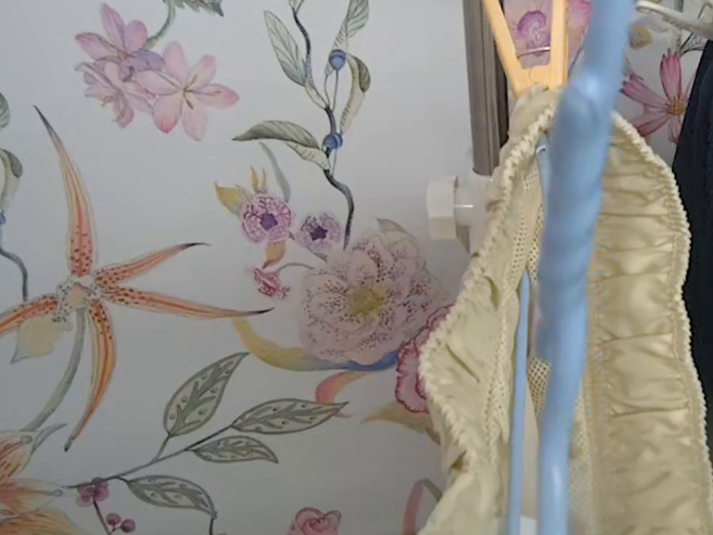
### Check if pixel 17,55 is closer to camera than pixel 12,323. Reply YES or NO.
YES.

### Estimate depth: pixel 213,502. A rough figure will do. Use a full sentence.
Pixel 213,502 sits 69 cm from the camera.

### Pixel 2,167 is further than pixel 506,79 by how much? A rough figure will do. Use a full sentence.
The depth gap between pixel 506,79 and the farther pixel 2,167 is 22 cm.

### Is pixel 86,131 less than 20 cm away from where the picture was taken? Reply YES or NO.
NO.

